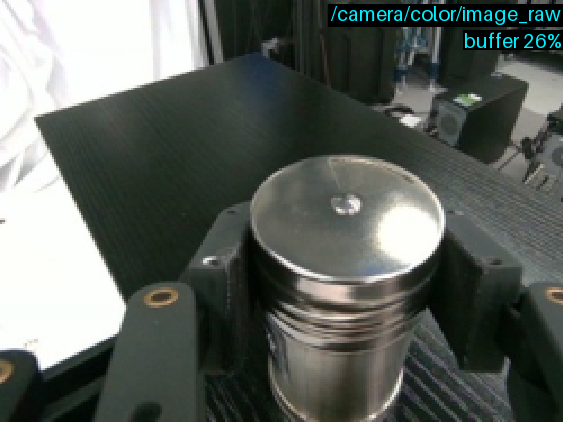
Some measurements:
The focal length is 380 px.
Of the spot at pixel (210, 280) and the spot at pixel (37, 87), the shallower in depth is the spot at pixel (210, 280).
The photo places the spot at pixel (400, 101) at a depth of 221.7 cm.
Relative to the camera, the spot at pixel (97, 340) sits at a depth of 39.9 cm.
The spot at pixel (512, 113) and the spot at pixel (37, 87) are 191.3 cm apart.
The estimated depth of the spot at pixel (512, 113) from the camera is 156.1 cm.
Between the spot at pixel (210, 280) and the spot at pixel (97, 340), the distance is 39.3 cm.
